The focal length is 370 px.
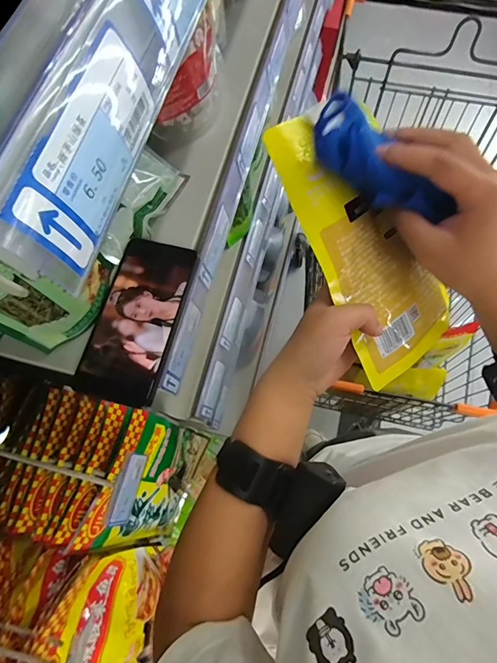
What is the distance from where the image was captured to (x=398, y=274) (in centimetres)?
31.8

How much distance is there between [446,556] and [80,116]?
0.774 ft

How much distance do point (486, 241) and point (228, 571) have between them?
0.300 metres

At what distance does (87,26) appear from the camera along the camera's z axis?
0.461ft

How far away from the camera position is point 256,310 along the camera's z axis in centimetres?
105.6

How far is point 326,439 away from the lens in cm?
132.6

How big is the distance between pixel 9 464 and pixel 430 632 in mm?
524

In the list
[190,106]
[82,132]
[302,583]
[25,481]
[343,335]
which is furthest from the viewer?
[25,481]

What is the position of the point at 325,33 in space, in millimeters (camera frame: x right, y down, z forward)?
(238, -924, 1158)

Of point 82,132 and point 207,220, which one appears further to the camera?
point 207,220

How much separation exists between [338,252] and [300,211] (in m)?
0.042

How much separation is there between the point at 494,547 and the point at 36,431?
0.522 m

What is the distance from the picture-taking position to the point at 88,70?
0.465ft

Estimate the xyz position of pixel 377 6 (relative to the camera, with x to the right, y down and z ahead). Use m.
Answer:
(0.255, -0.643, 0.740)

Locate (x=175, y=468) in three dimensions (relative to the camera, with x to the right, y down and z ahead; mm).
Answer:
(-124, 233, 625)

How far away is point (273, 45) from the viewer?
1.681 feet

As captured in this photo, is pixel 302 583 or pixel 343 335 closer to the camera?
pixel 302 583

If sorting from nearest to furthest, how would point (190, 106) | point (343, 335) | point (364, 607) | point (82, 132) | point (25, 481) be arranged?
point (82, 132)
point (364, 607)
point (343, 335)
point (190, 106)
point (25, 481)

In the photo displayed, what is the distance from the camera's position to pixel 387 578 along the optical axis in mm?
166

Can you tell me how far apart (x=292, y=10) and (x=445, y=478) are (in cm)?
64.7

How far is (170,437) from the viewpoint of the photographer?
604mm

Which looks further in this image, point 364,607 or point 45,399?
point 45,399

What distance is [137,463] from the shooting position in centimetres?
45.6
